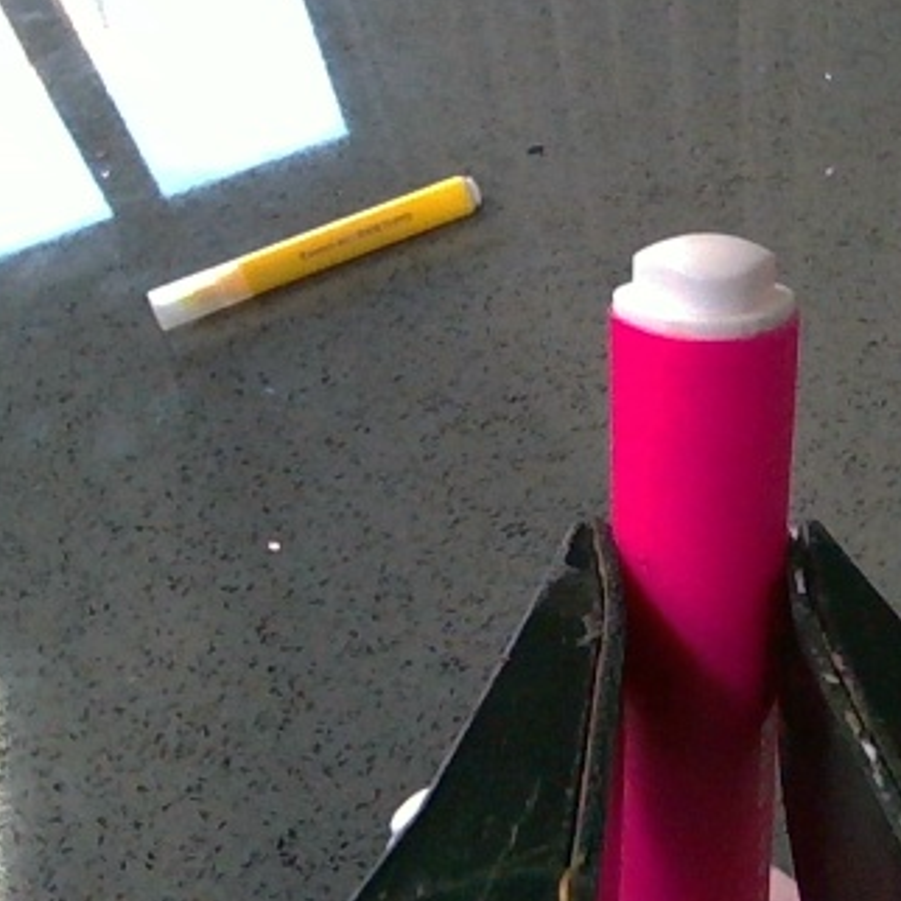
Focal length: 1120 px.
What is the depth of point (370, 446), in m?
0.366
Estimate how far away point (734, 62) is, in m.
0.517
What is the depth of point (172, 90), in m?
0.572
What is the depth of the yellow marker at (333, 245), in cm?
43.3
